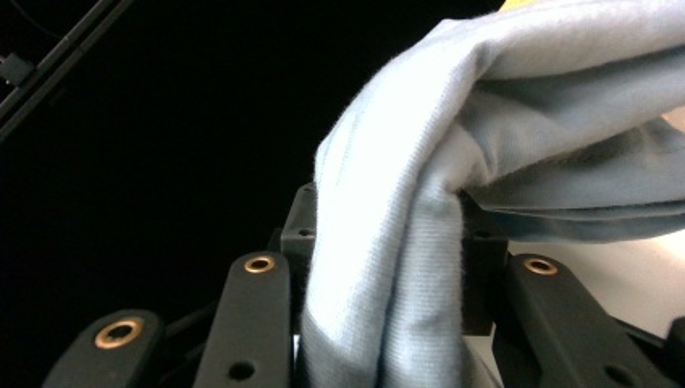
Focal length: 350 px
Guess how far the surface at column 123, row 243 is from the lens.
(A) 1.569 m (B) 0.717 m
(B) 0.717 m
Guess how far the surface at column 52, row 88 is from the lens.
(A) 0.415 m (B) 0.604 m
(B) 0.604 m
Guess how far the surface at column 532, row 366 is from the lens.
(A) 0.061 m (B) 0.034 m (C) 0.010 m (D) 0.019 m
(A) 0.061 m
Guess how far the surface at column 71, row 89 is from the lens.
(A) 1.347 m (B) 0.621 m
(B) 0.621 m
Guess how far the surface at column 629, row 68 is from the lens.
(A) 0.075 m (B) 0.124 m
(A) 0.075 m
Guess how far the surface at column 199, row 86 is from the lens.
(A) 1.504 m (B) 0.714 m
(B) 0.714 m
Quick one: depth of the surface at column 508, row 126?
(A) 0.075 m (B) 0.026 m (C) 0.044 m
(A) 0.075 m
